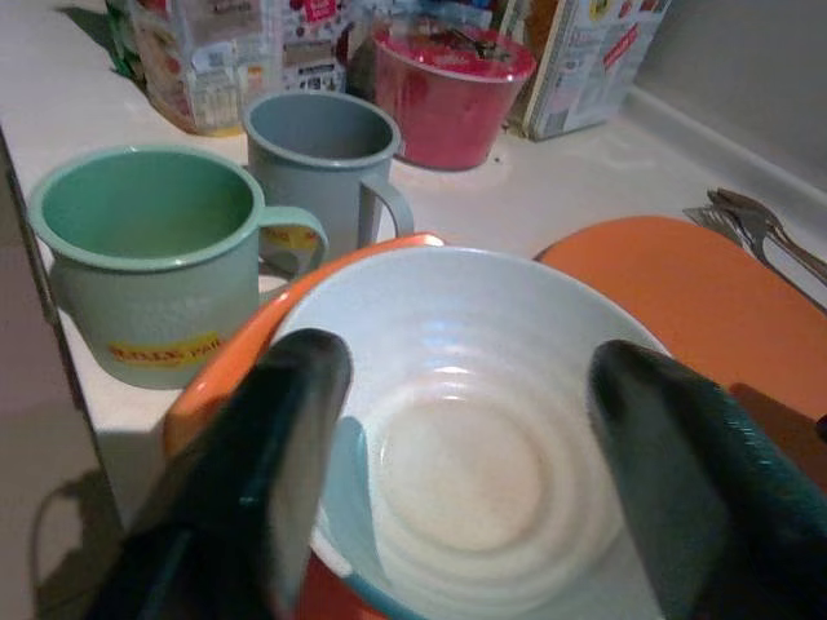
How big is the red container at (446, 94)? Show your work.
True size ≈ 11.9 cm
Opposite edges: (433, 167), (459, 26)
Size in the image = √((459 - 433)² + (167 - 26)²) = 143 px
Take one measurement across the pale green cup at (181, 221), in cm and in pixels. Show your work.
True size ≈ 9.3 cm
Opposite edges: (74, 318), (241, 167)
Size in the image = √((241 - 74)² + (318 - 167)²) = 225 px
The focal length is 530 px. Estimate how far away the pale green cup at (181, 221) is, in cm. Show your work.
Distance = focal length × true size / size in the image = 530 × 9.3 / 225 = 21.9 cm
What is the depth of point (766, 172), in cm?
48.1
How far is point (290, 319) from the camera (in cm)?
18.9
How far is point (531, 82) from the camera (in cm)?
46.2
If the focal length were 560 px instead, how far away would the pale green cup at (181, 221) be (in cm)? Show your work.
Distance = focal length × true size / size in the image = 560 × 9.3 / 225 = 23.1 cm
